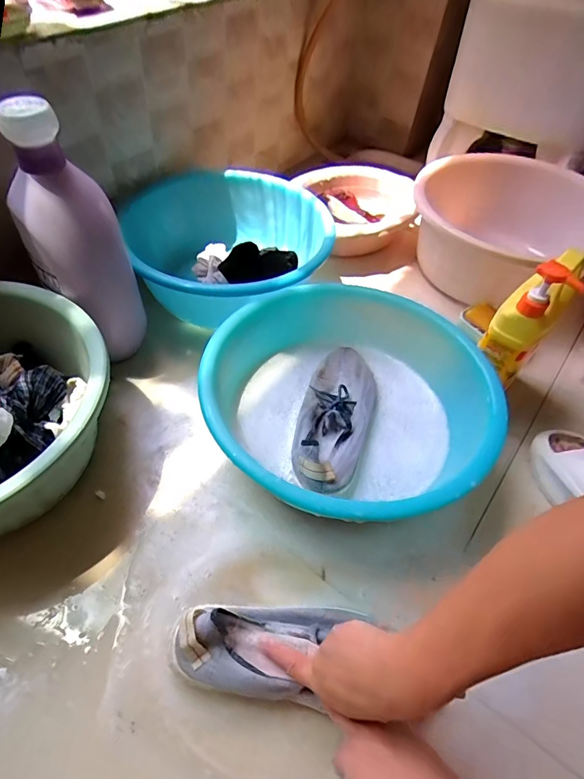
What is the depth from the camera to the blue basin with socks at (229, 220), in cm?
77.6
